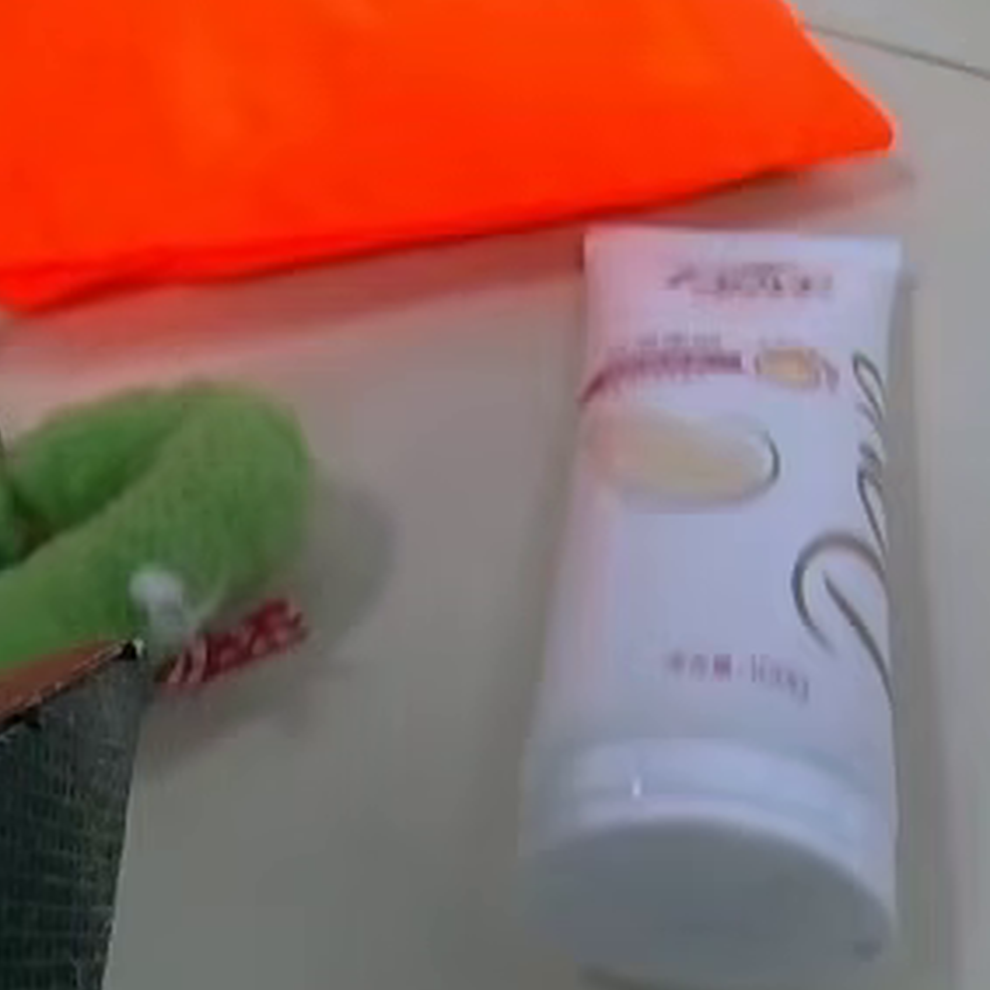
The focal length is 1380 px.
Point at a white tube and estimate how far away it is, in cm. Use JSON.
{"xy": [708, 757], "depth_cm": 15.2}
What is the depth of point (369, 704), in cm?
19.5
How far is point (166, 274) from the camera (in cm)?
25.6
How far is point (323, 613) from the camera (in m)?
0.21
